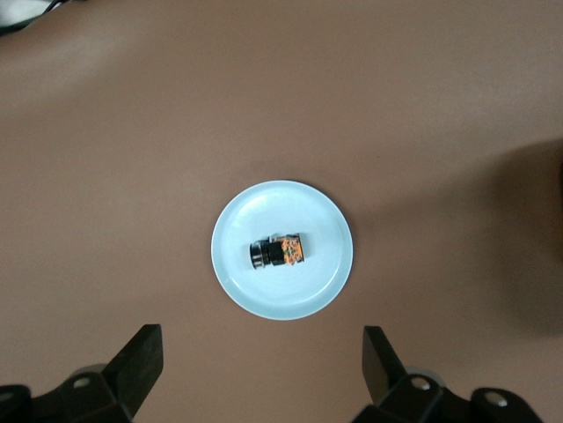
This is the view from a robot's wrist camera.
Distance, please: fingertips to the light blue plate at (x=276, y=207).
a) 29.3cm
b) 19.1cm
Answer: a
